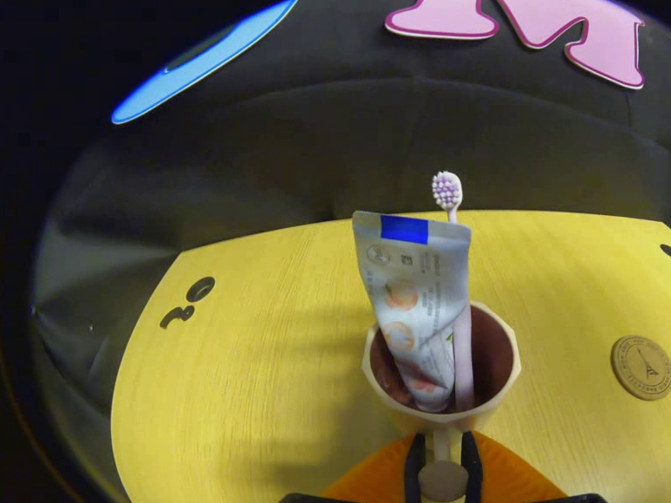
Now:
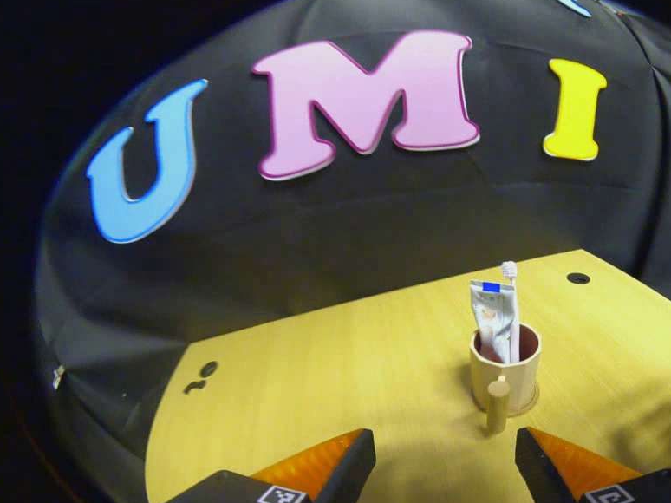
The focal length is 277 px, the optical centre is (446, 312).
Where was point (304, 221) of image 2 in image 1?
[422, 97]
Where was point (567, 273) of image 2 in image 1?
[660, 244]
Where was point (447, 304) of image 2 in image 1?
[561, 238]
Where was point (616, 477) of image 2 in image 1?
on the gripper
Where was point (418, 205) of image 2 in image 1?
[561, 122]
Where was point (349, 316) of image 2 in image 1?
hidden
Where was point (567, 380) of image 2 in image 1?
out of view
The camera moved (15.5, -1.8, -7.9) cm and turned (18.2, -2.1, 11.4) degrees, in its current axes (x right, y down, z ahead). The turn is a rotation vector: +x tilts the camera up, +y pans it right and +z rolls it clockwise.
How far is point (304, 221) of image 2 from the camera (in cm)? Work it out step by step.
Same point in image 1: (422, 97)
Lens distortion: too large to triangulate
Estimated depth ≈ 36.4 cm
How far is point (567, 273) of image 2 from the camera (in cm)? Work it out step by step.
Same point in image 1: (660, 244)
Lens distortion: too large to triangulate
Estimated depth ≈ 50.1 cm
